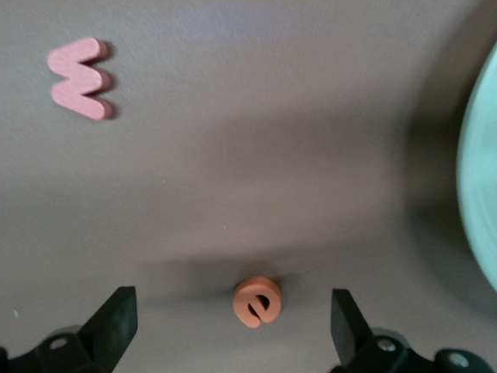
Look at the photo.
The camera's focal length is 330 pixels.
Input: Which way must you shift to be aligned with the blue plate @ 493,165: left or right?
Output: right
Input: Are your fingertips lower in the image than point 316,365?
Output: no
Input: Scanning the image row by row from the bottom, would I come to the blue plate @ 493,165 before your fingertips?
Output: no
